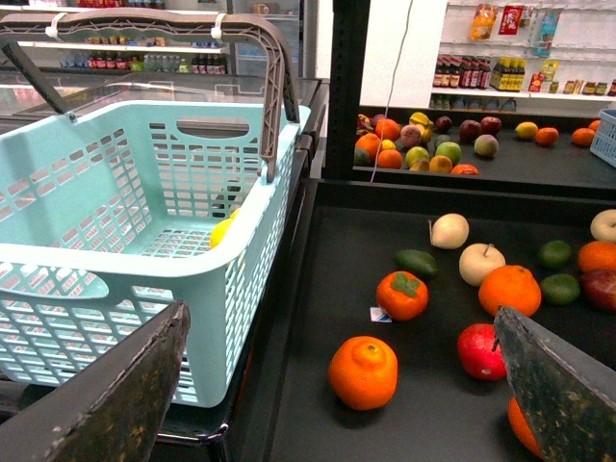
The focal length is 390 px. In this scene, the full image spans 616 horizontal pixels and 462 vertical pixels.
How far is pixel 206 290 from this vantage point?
239mm

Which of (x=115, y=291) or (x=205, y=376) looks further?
(x=205, y=376)

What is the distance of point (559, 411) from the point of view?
79 millimetres

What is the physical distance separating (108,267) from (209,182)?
0.376m

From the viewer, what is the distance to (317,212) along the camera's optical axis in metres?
0.973

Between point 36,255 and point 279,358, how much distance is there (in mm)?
350

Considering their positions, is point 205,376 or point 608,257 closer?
point 205,376

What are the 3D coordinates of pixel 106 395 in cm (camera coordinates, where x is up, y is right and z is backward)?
(-2.8, -3.5, -6.6)

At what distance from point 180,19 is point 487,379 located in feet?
1.905

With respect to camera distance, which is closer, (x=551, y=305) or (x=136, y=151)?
(x=136, y=151)

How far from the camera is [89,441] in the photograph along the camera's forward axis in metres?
0.062

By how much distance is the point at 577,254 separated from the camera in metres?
0.856

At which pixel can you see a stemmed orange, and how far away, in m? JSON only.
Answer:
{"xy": [363, 372], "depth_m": 0.482}

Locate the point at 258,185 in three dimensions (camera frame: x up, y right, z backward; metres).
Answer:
(0.039, -0.038, -0.299)

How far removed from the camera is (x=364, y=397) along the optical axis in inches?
18.99

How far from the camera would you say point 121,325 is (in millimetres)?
267

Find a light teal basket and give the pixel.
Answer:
(115, 250)

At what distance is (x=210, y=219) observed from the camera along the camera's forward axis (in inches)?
23.53

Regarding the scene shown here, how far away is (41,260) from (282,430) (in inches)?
15.05
